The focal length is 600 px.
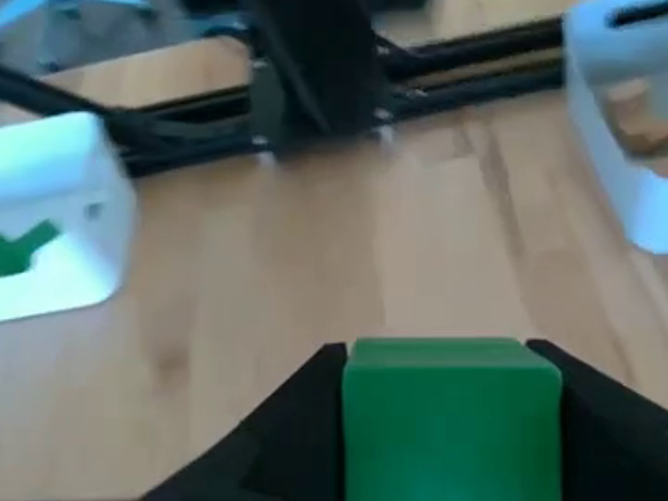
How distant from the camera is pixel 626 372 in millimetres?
359

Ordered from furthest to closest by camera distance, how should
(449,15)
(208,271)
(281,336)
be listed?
(449,15)
(208,271)
(281,336)

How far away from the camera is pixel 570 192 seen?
1.473 ft

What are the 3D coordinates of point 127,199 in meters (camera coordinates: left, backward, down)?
(0.172, -0.522, -0.042)

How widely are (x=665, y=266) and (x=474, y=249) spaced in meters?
0.133

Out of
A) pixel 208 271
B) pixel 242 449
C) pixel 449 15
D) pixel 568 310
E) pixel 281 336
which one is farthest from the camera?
pixel 449 15

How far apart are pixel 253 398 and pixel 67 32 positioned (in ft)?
7.035

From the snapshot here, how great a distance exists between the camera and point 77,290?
472 mm

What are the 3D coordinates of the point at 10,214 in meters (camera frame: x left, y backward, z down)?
(0.284, -0.555, -0.031)

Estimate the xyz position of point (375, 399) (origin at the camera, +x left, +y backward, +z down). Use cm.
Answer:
(-0.6, -8.1, 2.0)

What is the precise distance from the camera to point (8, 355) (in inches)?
18.79

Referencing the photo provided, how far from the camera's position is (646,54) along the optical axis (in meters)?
0.478

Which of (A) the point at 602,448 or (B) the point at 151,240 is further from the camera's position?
(B) the point at 151,240

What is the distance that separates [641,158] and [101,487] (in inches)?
17.50

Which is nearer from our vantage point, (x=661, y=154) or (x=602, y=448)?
(x=602, y=448)

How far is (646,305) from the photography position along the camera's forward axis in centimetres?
38.2

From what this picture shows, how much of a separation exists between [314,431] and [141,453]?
0.370m

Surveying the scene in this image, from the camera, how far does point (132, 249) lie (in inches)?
20.23

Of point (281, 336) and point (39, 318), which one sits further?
point (39, 318)

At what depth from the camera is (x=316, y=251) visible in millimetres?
470

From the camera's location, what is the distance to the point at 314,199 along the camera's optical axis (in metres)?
0.501

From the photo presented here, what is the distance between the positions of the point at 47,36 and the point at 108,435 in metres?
2.131

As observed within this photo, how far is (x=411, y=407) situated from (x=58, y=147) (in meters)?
0.508
